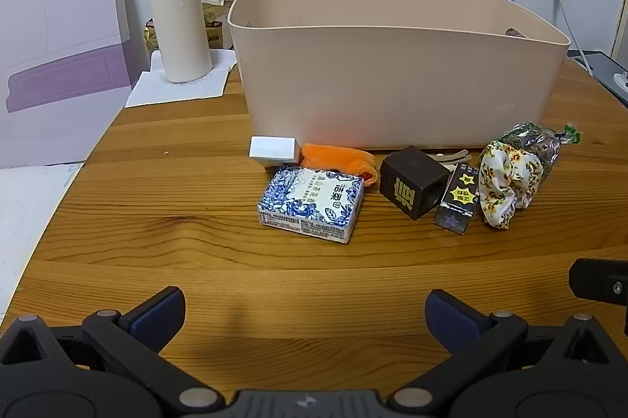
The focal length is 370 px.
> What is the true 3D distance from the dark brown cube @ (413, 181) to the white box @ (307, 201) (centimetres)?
The distance is about 7.4 cm.
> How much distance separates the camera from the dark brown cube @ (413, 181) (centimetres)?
It's roughly 24.3 cm from the lens.
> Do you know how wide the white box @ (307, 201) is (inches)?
About 2.6 in.
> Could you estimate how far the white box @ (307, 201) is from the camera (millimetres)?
That's 246 mm.
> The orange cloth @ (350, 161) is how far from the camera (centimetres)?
26.5 cm from the camera.
